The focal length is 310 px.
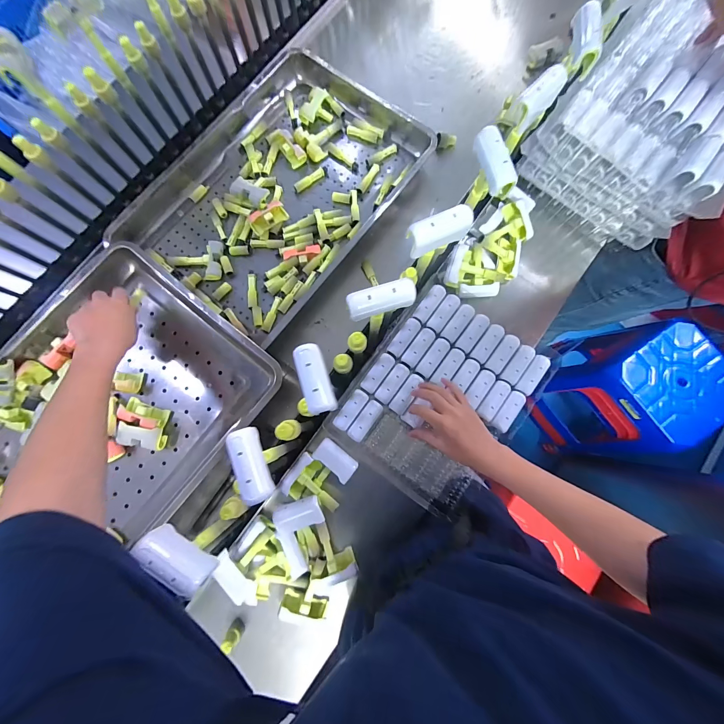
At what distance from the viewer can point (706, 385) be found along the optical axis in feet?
2.689

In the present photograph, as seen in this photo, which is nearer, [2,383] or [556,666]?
[556,666]

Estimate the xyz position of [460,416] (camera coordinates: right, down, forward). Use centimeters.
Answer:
(14.8, 8.1, 46.1)

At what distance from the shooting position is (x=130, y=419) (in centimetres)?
50.7

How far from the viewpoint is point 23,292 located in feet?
1.981

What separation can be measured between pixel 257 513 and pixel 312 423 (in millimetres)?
176

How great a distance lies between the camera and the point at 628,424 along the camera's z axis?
0.866 m

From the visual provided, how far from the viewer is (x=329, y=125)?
0.660 m

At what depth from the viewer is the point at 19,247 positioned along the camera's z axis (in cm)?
55.6

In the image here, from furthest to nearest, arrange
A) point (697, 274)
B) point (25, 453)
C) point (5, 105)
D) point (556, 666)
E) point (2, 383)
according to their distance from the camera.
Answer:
point (5, 105)
point (697, 274)
point (2, 383)
point (25, 453)
point (556, 666)

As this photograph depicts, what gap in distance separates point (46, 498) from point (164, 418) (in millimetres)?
261

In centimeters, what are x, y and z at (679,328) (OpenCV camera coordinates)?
(85.6, -8.9, 82.8)

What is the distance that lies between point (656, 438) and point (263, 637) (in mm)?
1024

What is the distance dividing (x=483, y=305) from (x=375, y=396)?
0.283 m

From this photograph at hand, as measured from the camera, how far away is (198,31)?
570mm

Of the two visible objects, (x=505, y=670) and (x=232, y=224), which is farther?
(x=232, y=224)

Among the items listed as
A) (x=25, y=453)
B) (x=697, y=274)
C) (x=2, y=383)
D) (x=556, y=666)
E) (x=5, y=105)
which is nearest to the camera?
(x=556, y=666)

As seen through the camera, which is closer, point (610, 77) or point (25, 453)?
point (25, 453)

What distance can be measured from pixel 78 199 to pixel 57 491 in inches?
23.19

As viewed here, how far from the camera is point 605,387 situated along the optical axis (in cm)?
89.3

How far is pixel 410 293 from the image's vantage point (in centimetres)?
34.3

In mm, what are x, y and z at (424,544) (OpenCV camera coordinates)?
(86, 253, 426)

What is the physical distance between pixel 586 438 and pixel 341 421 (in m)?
1.239
